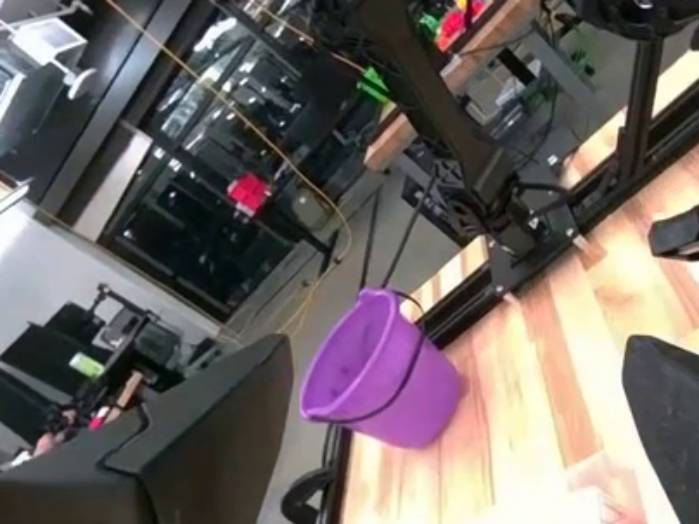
Operator: What's the camera depth reading for the spot at pixel (289, 498) in m?
Robot: It's 0.80 m away.
Operator: Find the distance between the spot at pixel (85, 379) and the camera. Report lengths in m.
Robot: Approximately 4.36 m.
Operator: What's the distance from my viewpoint to the spot at pixel (96, 208) in m?
Robot: Looks like 5.40 m.
Operator: Tell me the distance between the camera and the spot at pixel (146, 111). Report lengths in m.
Robot: 5.05 m from the camera.
Operator: From the camera, how far is the spot at pixel (185, 35) in m?
Robot: 4.76 m.
Operator: Is the spot at pixel (153, 128) less than 3 m out from the lens? Write 1 for yes and 0 for no.
Robot: 0
